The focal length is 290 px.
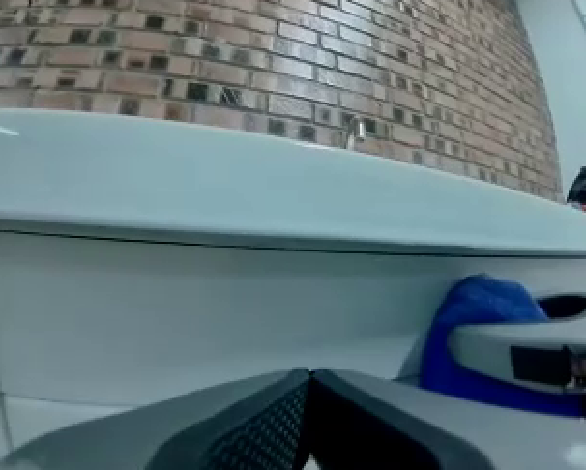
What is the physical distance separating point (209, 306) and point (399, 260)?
0.129 meters

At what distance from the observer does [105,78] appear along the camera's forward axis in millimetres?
540

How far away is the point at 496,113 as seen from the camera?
98.4cm

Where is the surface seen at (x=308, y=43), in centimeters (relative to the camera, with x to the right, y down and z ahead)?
(4.1, -53.0, 71.4)

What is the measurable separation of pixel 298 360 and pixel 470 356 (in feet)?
0.335

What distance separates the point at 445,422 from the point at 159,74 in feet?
2.457

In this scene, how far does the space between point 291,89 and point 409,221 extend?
25.67 inches

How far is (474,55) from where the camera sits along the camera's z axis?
3.199ft

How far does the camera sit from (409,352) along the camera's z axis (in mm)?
196

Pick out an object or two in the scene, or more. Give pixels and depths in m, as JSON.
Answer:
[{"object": "cloth", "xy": [496, 316], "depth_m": 0.151}, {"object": "cabinet panel", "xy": [194, 298], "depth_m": 0.152}]

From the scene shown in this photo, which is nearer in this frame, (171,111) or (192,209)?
(192,209)

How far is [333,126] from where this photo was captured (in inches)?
28.46

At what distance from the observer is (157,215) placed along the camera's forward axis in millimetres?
107

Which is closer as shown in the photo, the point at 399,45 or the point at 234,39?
the point at 234,39

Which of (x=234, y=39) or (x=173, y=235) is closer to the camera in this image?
(x=173, y=235)

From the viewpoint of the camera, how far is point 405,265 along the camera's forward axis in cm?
19.9

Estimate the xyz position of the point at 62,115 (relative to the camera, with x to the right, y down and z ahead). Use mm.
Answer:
(-94, -48, 96)

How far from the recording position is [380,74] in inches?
31.05
